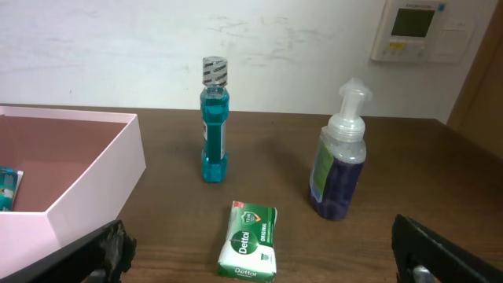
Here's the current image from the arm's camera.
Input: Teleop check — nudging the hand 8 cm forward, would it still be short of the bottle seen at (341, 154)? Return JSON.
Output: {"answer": true}
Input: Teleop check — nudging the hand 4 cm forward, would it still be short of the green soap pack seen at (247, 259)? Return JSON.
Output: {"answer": true}
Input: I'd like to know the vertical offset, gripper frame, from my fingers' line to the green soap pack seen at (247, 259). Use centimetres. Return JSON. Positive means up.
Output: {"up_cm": -13.3}
